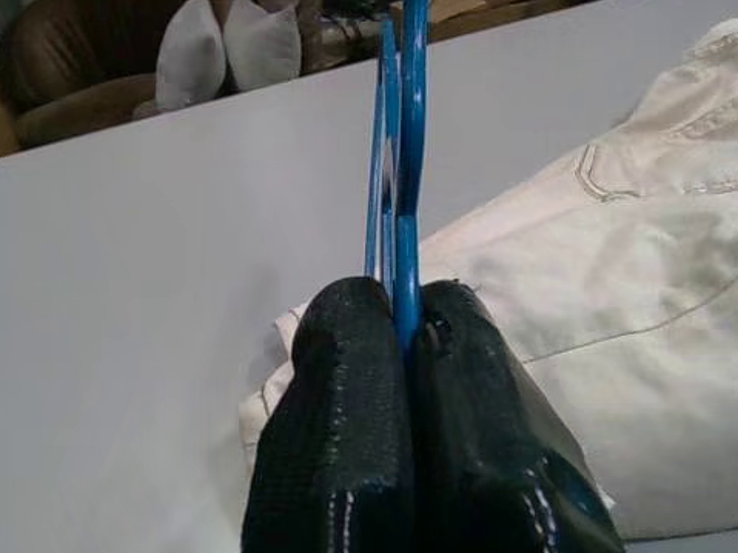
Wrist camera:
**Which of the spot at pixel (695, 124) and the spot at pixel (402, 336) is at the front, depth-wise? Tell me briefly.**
The spot at pixel (402, 336) is nearer the lens.

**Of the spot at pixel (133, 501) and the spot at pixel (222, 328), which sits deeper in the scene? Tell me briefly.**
The spot at pixel (222, 328) sits farther back.

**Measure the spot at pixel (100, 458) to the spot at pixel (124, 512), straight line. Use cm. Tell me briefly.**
Close to 3.8 centimeters.

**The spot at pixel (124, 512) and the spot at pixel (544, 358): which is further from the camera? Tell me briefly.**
The spot at pixel (124, 512) is the farther one.

